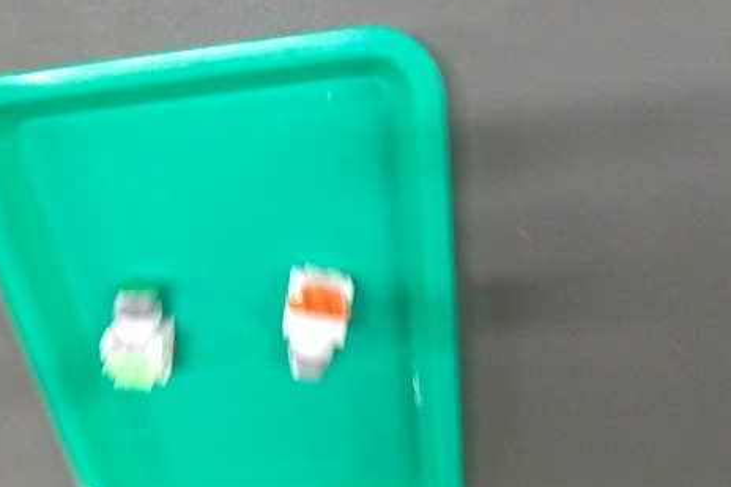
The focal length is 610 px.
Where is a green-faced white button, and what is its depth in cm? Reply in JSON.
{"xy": [136, 339], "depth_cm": 37.6}
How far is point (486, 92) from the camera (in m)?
0.330
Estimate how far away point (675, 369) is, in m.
0.401
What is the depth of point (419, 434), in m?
0.424
